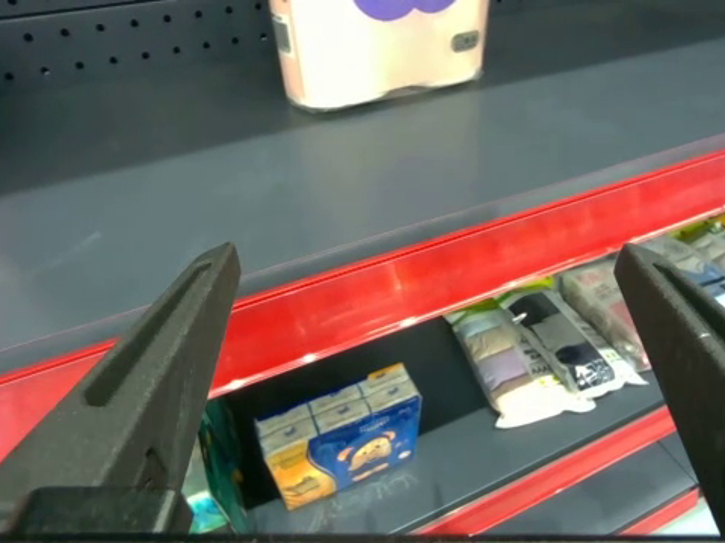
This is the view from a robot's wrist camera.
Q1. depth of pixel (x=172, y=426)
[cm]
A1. Somewhere near 9.2 centimeters.

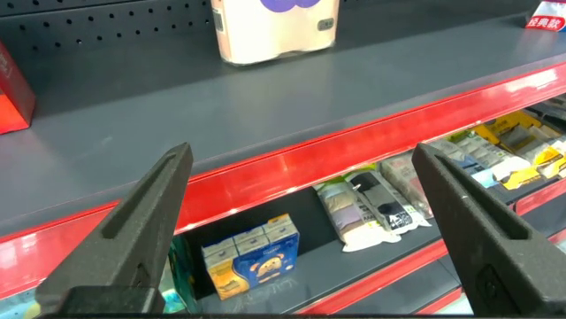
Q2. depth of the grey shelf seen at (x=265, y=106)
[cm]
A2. Somewhere near 28.8 centimeters.

